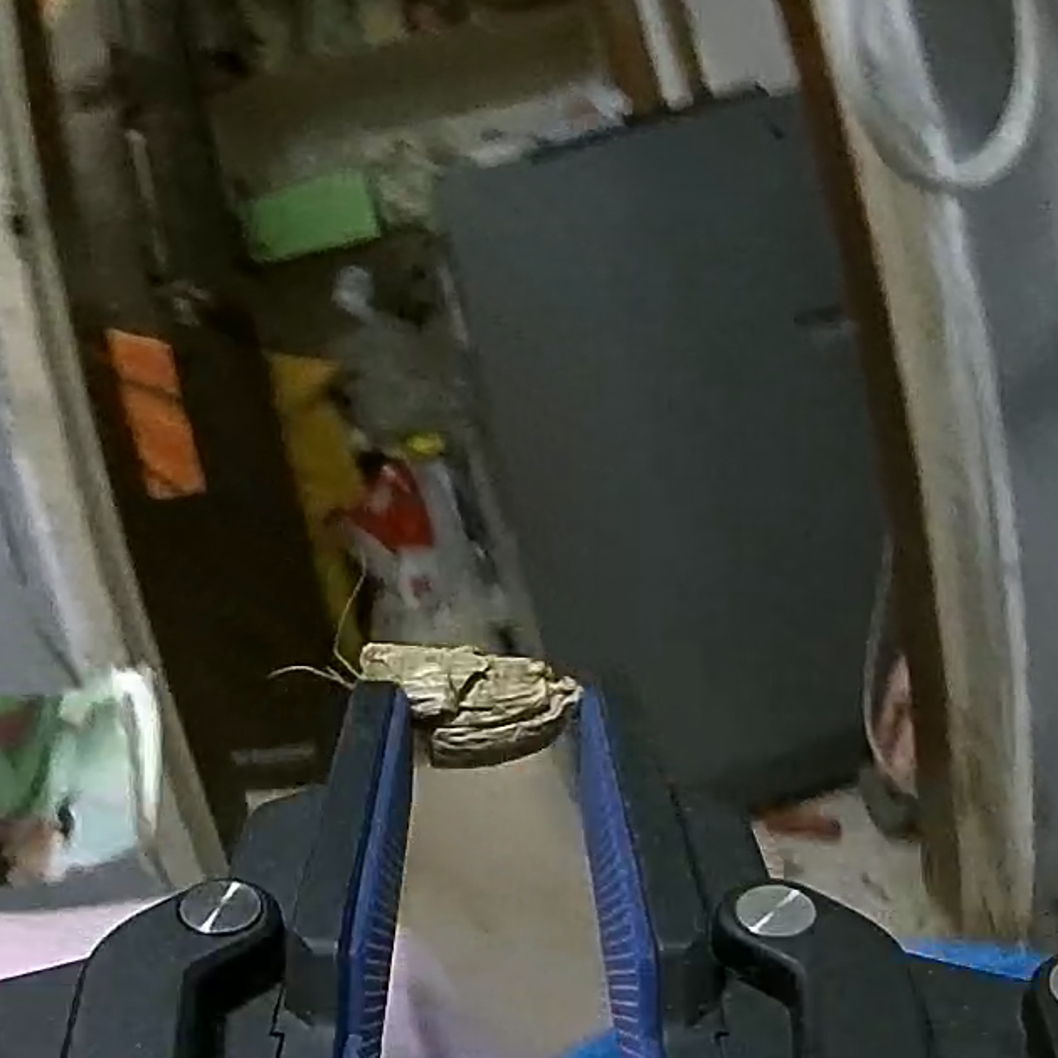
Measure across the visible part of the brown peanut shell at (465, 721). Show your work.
Physical size ~ 1.5 cm
Edges: (464, 767), (469, 646)
Size in the image = sqrt((469 - 464)**2 + (767 - 646)**2) = 121 px
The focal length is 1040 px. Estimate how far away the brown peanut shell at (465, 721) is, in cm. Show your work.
Distance from the camera = focal length * physical size / size in the image = 1040 * 1.5 / 121 = 12.9 cm
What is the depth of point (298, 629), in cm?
163.7
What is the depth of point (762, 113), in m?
1.120
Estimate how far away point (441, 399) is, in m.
1.775
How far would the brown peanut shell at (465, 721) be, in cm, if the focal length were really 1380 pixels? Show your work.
Distance from the camera = focal length * physical size / size in the image = 1380 * 1.5 / 121 = 17.1 cm
